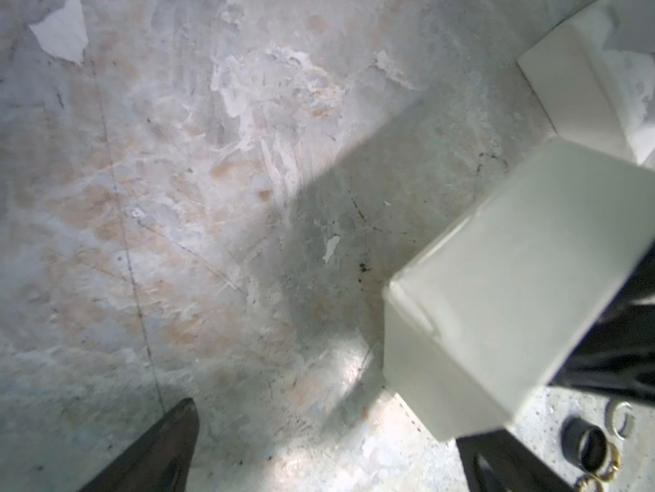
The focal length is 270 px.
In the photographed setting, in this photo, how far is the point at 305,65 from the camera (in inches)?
4.41

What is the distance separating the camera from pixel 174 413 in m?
0.083

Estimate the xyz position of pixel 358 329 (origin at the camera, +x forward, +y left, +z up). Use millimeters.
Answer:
(114, -13, -33)

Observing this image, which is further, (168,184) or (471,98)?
(471,98)

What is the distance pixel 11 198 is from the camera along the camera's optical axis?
8.4 cm

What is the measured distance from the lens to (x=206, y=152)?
0.100 metres

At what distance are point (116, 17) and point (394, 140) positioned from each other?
0.109 meters

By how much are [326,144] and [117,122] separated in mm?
73

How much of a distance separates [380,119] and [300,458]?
134mm

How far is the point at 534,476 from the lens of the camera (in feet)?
0.202

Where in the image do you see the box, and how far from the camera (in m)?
(512,289), 0.064 m

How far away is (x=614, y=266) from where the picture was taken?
6.5cm

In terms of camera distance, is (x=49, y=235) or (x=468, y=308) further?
(x=49, y=235)

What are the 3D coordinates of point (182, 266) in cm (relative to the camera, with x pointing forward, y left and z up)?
(9.7, 5.1, -0.7)

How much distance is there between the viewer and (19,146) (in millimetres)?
85

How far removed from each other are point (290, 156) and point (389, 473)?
130mm

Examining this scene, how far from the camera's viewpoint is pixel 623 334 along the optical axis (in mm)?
64

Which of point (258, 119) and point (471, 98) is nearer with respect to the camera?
point (258, 119)
